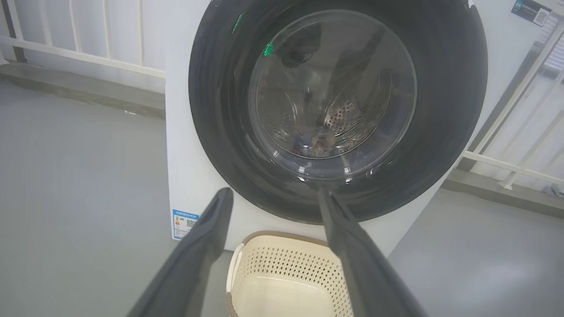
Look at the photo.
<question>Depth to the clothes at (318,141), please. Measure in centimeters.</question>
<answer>about 42.5 centimeters</answer>
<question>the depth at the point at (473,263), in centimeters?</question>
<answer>about 73.9 centimeters</answer>
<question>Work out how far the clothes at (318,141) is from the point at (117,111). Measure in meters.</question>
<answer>about 1.149 meters</answer>
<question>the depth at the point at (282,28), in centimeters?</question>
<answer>about 32.4 centimeters</answer>
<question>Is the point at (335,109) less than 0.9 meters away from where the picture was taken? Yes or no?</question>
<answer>yes</answer>
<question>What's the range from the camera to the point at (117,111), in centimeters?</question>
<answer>about 107.9 centimeters</answer>
